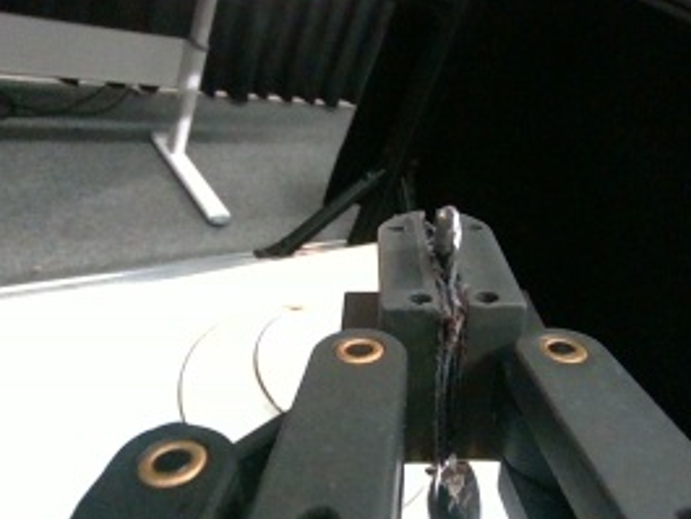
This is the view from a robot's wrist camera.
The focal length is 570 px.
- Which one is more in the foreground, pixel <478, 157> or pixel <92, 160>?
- pixel <478, 157>
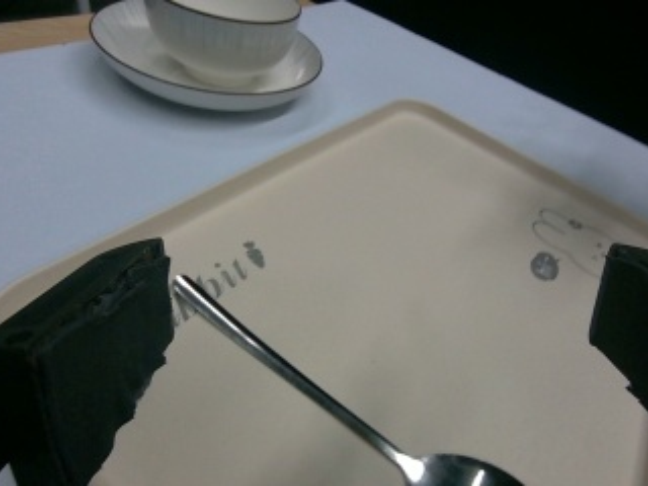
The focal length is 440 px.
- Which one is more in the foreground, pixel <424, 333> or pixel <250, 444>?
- pixel <250, 444>
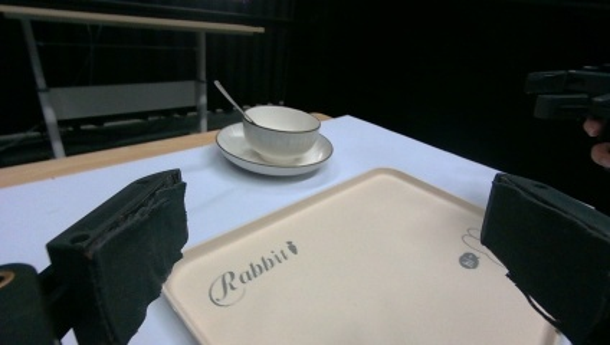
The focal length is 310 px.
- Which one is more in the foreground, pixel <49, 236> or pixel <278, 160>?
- pixel <49, 236>
